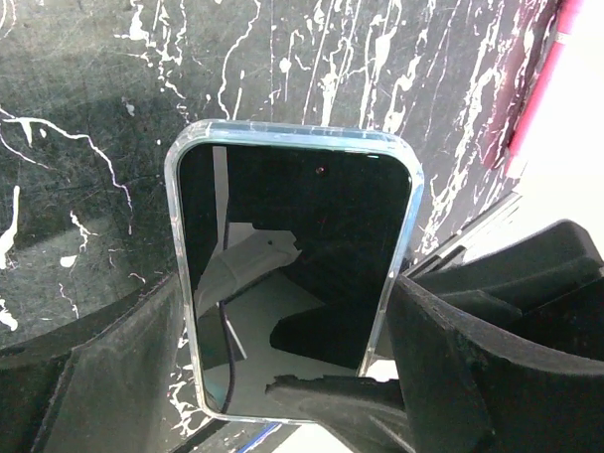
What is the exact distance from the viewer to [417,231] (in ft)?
1.397

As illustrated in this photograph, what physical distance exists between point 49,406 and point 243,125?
80 millimetres

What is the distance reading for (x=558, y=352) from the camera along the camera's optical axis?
75 mm

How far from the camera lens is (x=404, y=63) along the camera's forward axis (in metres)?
0.265

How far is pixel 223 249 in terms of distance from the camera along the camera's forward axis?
128 millimetres

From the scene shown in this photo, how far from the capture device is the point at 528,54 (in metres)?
0.412

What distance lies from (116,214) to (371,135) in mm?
117

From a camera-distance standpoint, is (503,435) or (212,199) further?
(212,199)

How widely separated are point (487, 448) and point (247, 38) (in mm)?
172

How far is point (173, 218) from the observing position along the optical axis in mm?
121

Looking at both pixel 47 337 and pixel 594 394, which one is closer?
pixel 594 394

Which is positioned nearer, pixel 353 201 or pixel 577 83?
pixel 353 201

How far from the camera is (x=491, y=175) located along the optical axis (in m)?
0.513

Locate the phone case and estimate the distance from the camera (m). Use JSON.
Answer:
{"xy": [288, 130], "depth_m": 0.110}

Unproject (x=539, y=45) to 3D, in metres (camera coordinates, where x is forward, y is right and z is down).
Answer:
(0.420, 0.253, -0.193)

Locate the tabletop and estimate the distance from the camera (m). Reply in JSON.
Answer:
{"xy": [70, 141], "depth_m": 0.141}

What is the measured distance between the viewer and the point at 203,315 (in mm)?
144

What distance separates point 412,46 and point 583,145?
0.448 metres

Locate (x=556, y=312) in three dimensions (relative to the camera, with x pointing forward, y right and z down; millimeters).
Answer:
(138, 90, 30)
